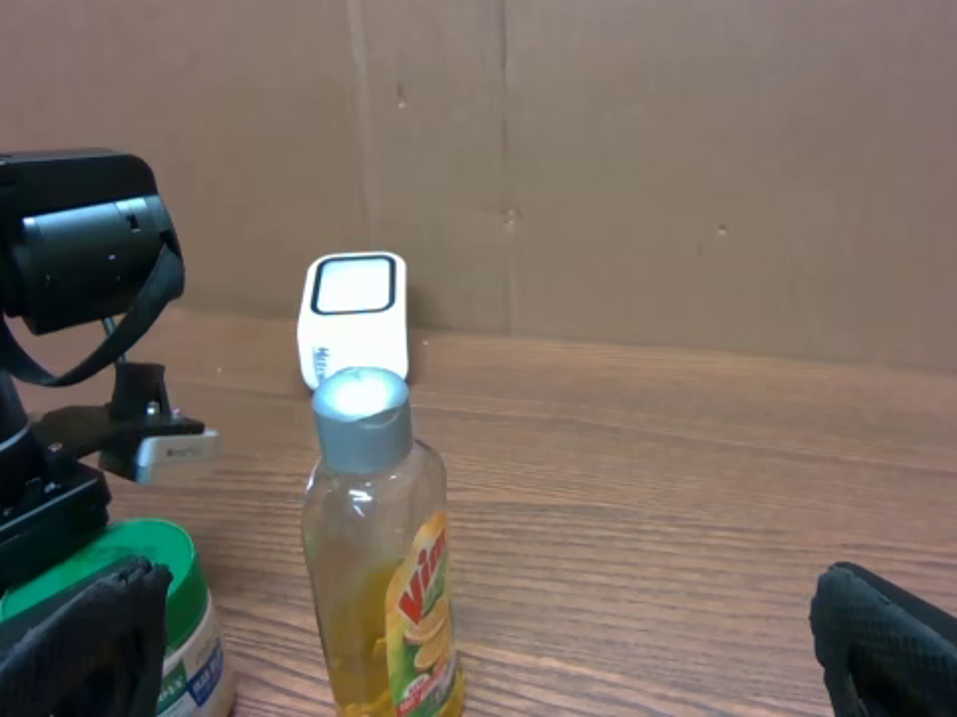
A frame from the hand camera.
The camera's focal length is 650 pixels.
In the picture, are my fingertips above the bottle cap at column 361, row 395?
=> no
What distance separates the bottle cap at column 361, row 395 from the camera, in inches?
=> 8.1
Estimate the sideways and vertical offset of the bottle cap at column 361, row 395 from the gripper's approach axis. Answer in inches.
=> 1.8 to the left, 1.0 down
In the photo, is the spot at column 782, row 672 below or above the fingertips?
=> below
